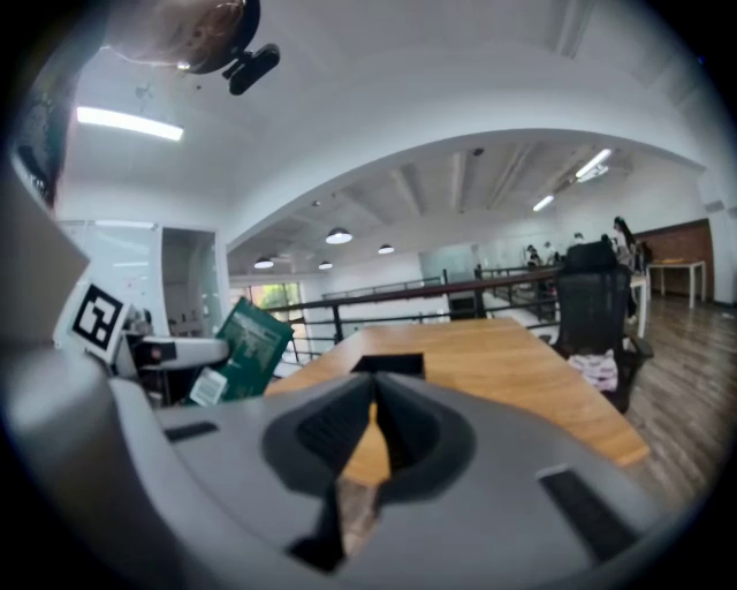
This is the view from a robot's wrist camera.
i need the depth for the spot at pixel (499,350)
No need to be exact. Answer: 56cm.
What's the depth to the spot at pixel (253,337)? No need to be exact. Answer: 18cm.
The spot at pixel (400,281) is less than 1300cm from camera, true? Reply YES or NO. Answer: YES.
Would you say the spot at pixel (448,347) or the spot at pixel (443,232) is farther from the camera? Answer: The spot at pixel (443,232).
